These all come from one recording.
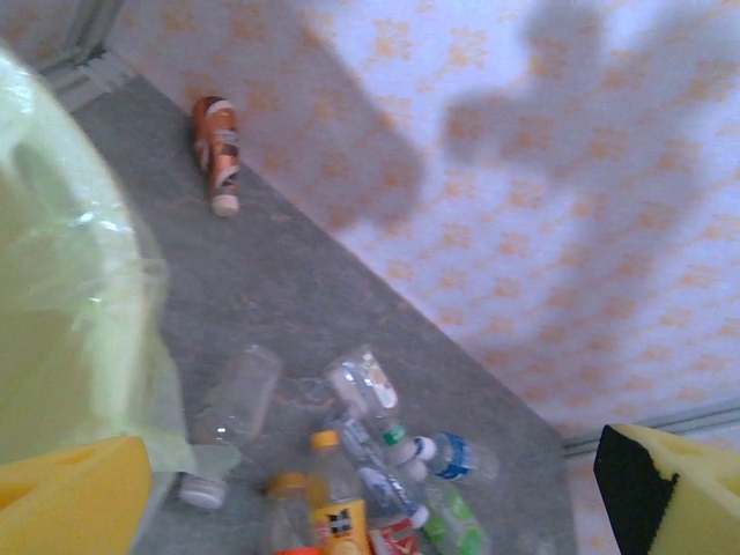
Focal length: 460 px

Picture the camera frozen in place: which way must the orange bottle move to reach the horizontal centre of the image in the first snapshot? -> right
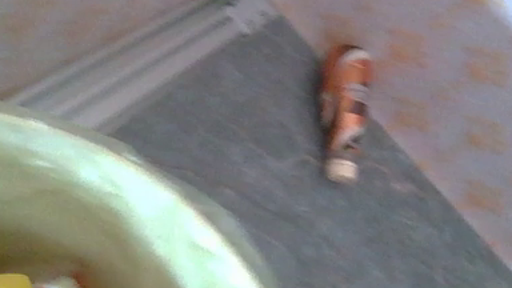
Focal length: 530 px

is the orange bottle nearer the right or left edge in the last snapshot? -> right
